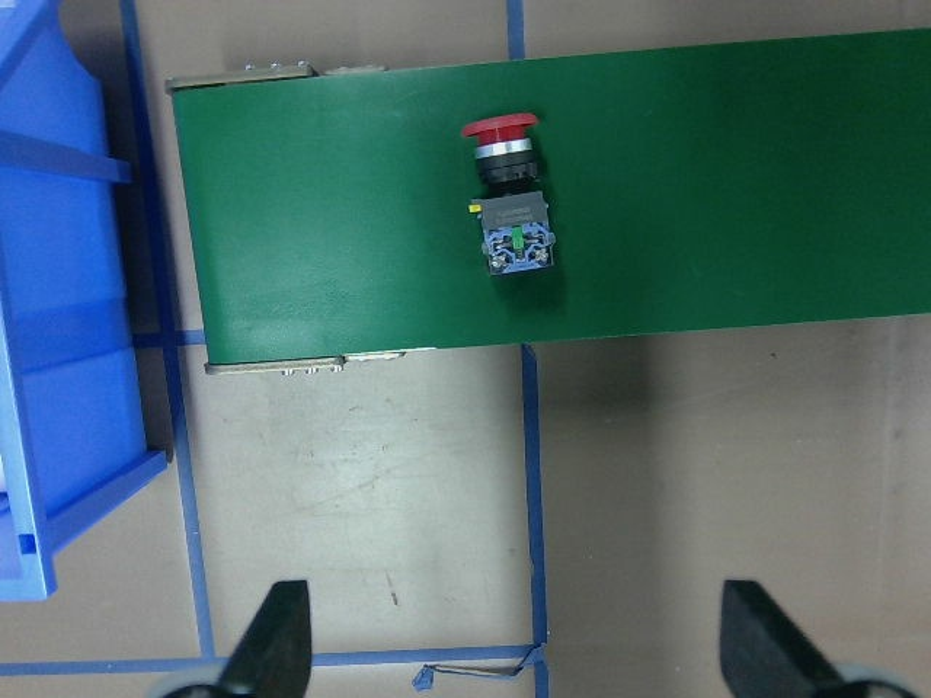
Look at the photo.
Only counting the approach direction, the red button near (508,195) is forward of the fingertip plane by 0.212 meters.
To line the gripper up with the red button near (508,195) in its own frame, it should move 0.007 meters to the right and 0.117 meters up.
